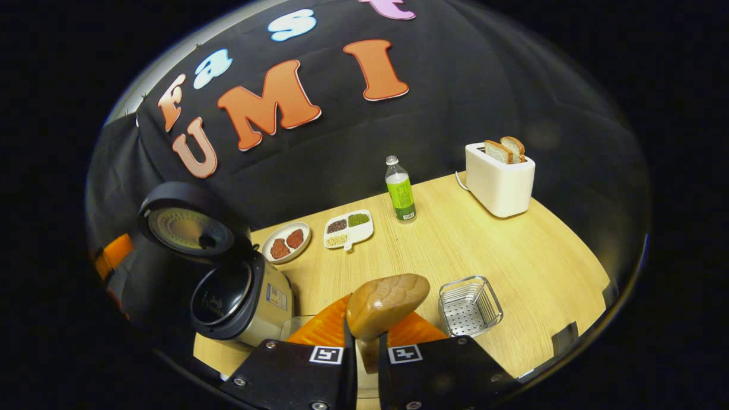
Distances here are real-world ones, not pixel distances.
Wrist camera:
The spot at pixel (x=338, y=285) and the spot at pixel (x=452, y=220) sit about 34.1 cm from each other.
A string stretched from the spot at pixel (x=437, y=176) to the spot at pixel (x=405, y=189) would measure 33.1 cm.
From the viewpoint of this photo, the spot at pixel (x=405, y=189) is 45.8 cm away.
